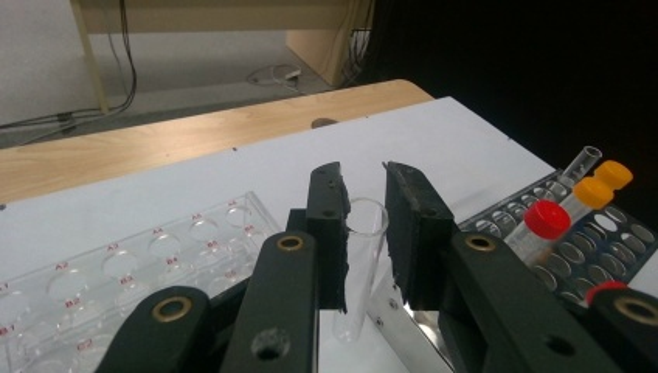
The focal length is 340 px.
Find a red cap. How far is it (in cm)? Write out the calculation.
Location: (547, 219)
Opposite edges: (534, 232), (560, 206)
Apparent size = √((560 − 534)² + (232 − 206)²) = 37 px
Actual size ≈ 2.1 cm
Distance from the camera = focal length × actual size / apparent size = 340 × 2.1 / 37 = 19.3 cm
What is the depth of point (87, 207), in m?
0.286
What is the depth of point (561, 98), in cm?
92.5
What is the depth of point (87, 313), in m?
0.163
